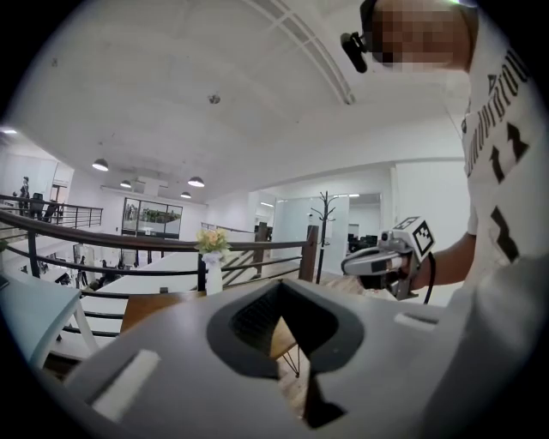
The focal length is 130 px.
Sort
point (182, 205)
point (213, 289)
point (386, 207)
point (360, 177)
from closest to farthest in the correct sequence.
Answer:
1. point (213, 289)
2. point (386, 207)
3. point (360, 177)
4. point (182, 205)

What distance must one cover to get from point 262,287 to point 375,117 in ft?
8.276

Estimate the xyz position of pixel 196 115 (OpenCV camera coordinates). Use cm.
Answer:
(-192.2, -244.3, 228.4)

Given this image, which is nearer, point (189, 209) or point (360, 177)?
point (360, 177)

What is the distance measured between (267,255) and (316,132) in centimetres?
405.3

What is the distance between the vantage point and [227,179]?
437.1 cm

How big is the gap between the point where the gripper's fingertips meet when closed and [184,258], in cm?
260.1

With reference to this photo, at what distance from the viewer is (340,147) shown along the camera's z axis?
1.771m

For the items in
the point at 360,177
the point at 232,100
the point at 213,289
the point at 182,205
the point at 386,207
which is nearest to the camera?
the point at 213,289

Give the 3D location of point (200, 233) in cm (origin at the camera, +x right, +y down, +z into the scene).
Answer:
(-39.5, 8.0, 60.7)

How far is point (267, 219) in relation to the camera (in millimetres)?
4819

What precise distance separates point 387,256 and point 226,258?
706 mm

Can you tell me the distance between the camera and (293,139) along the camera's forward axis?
8.125 feet

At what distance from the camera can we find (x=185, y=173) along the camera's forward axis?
184.44 inches

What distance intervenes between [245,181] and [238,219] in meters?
1.368

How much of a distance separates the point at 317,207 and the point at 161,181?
21.383ft

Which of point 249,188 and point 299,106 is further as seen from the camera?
point 249,188

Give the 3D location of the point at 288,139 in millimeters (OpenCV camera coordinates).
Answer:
(252, -1735, 2582)

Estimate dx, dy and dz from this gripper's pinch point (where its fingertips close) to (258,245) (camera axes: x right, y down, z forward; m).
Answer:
(-0.196, 0.227, 1.179)

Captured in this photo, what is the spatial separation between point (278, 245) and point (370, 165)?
165.3 centimetres

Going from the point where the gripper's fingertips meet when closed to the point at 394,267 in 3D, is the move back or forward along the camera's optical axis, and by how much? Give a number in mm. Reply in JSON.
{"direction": "forward", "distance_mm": 64}

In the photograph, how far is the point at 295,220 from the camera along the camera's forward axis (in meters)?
4.531

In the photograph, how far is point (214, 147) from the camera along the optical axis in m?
3.526

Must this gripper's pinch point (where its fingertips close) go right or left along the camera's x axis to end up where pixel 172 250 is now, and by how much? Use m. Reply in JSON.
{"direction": "left", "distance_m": 0.714}

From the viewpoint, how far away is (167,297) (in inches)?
20.49

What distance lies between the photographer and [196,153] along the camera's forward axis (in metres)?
3.686

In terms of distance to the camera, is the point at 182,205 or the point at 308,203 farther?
the point at 182,205
